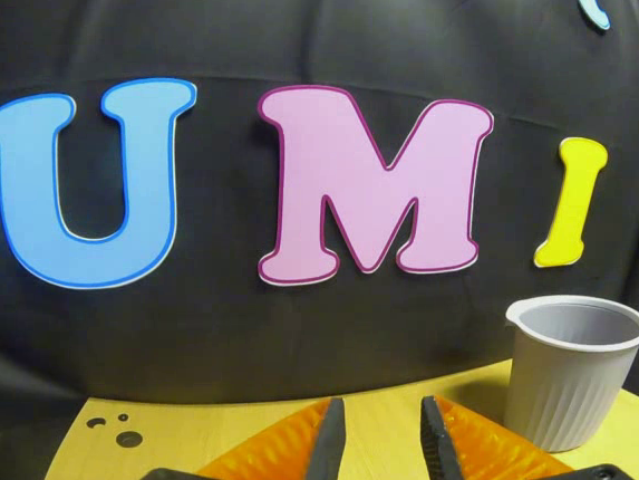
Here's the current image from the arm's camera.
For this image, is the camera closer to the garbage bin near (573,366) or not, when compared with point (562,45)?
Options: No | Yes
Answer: Yes
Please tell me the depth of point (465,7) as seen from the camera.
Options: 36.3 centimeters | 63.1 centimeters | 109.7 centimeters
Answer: 36.3 centimeters
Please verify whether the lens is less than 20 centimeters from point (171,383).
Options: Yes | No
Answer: No
